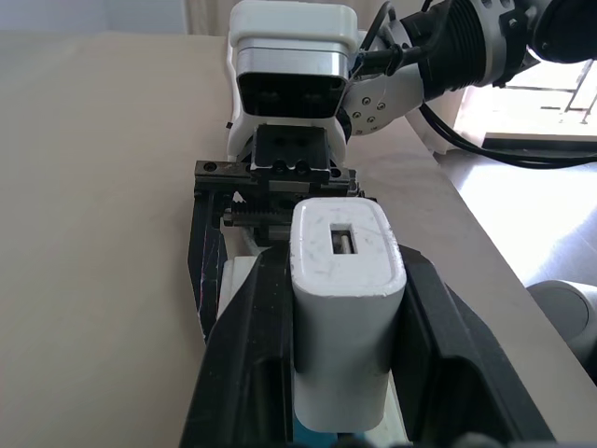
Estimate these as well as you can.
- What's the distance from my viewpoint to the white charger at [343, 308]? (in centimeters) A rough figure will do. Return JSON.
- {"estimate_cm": 7}
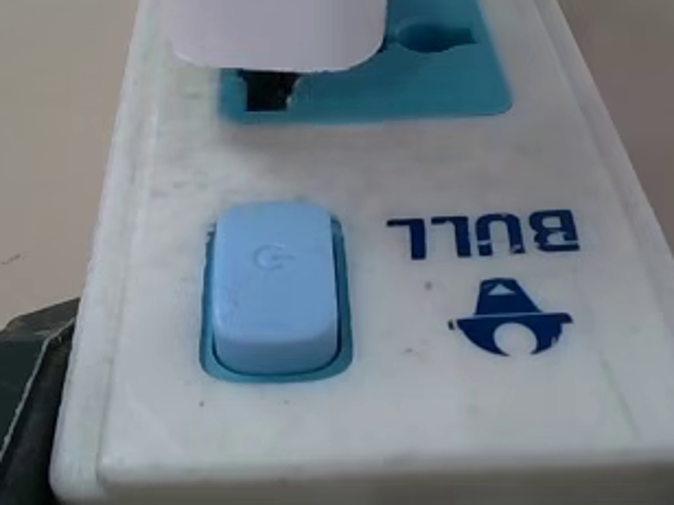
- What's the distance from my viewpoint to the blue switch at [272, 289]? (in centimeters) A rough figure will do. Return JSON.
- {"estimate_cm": 7}
